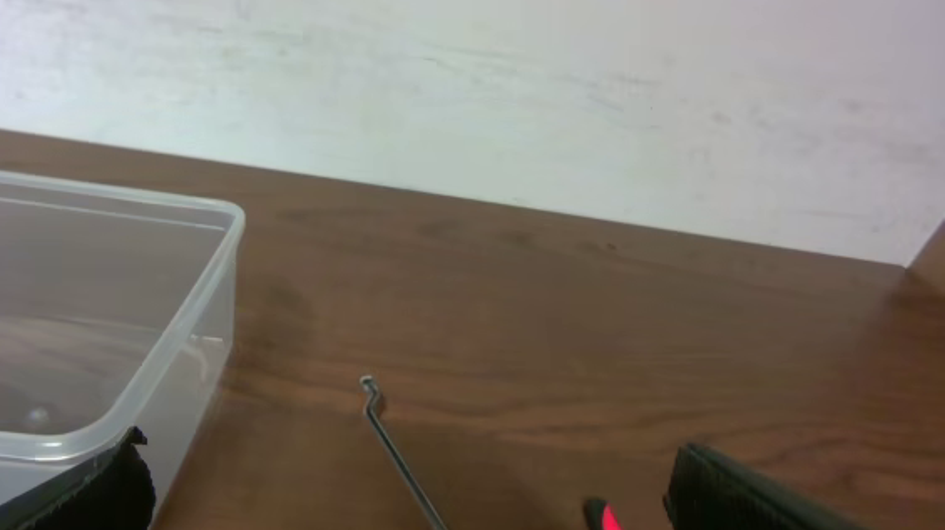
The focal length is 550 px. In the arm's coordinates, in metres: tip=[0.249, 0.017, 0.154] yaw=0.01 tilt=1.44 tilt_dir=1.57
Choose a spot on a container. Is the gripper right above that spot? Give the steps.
Container: pixel (54, 281)
Spot straight below the gripper: below the image
Offset right in the image ≈ -0.214 m
Offset up in the image ≈ 0.230 m
Image right, in the arm's axes = (cos(yaw), sin(yaw)) = (cos(0.01), sin(0.01)) = (1.000, 0.010)
Image up, in the arm's axes = (-sin(yaw), cos(yaw)) = (-0.010, 1.000)
Move = offset right × image right + offset up × image up = -0.214 × (1.000, 0.010) + 0.230 × (-0.010, 1.000) = (-0.216, 0.228) m
New position = tip + move = (0.249, 0.017) + (-0.216, 0.228) = (0.033, 0.245) m
Length of the move = √((-0.216)² + 0.228²) = 0.314 m
Lined up (within 0.02 m)? 0.314 ≥ 0.02, so no
